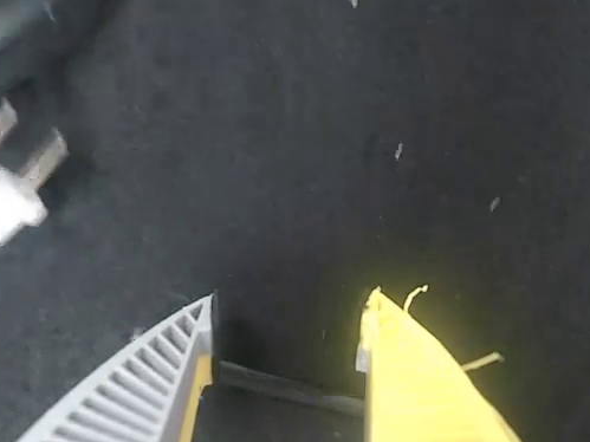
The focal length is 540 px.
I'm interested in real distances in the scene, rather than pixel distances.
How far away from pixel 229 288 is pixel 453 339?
5.9cm

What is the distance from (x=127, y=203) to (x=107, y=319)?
0.093 ft

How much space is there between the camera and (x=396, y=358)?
10.3 cm

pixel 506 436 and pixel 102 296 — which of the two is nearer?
pixel 506 436

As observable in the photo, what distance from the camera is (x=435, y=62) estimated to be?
143mm

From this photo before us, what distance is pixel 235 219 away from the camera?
13.3cm

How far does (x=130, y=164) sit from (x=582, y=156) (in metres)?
0.118

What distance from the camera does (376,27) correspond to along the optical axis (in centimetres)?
14.1

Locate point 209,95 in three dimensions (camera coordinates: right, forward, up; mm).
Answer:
(-21, 134, 31)

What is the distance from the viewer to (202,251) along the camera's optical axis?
0.131m

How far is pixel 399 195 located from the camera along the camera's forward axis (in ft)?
0.458

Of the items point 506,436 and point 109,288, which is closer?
point 506,436

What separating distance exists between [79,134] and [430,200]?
8.9 centimetres

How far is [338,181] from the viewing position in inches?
5.41

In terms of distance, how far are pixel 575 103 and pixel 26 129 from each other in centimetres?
14.0

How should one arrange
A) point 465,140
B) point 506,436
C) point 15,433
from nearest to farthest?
point 506,436
point 15,433
point 465,140

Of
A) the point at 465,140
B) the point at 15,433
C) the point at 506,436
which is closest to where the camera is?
the point at 506,436

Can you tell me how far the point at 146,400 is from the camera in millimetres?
92

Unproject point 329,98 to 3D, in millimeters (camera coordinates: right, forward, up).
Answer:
(9, 138, 31)

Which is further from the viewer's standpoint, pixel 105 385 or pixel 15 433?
pixel 15 433

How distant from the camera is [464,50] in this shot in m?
0.145

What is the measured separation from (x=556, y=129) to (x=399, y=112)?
0.043 meters

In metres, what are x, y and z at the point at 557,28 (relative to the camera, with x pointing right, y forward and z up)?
(0.070, 0.149, 0.051)
